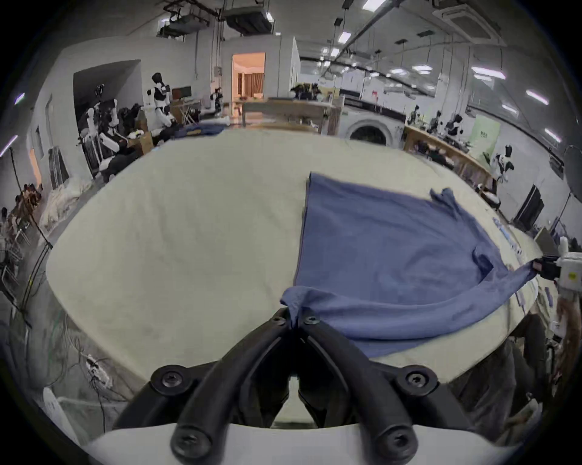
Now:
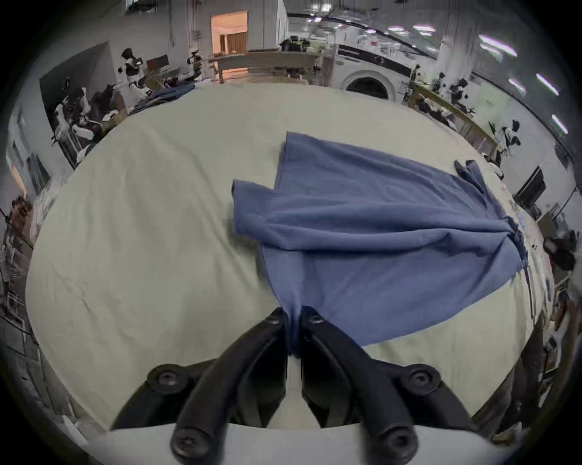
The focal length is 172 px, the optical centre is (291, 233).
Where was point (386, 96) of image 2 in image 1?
[384, 141]
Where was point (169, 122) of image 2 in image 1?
[219, 153]
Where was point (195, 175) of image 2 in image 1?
[256, 192]
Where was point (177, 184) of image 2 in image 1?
[244, 195]
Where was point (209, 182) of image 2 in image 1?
[266, 196]
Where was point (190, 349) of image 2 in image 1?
[261, 274]
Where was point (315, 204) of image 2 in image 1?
[329, 212]
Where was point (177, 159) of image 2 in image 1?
[238, 181]
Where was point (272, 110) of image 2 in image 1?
[298, 156]
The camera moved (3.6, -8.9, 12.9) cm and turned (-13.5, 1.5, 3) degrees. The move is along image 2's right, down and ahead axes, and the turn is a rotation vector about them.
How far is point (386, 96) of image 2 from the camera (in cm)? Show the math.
In image 1: (384, 141)
Lens distortion: too large to triangulate
Estimated depth ≈ 90.2 cm
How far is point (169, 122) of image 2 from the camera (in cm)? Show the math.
In image 1: (219, 153)
Lens distortion: too large to triangulate
Estimated depth ≈ 31.0 cm
